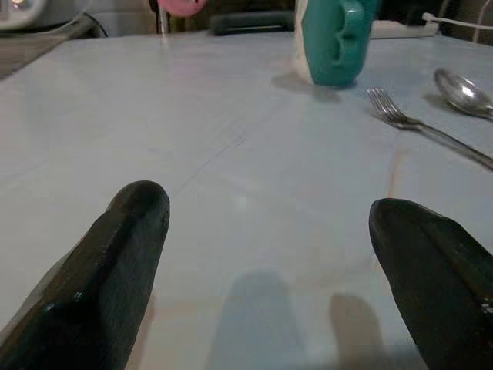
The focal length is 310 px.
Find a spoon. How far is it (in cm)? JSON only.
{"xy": [459, 92], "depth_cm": 27.8}
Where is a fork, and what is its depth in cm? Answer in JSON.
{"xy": [389, 112], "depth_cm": 26.8}
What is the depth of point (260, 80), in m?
0.371
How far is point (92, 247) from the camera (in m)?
0.065
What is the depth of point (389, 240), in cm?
8.8
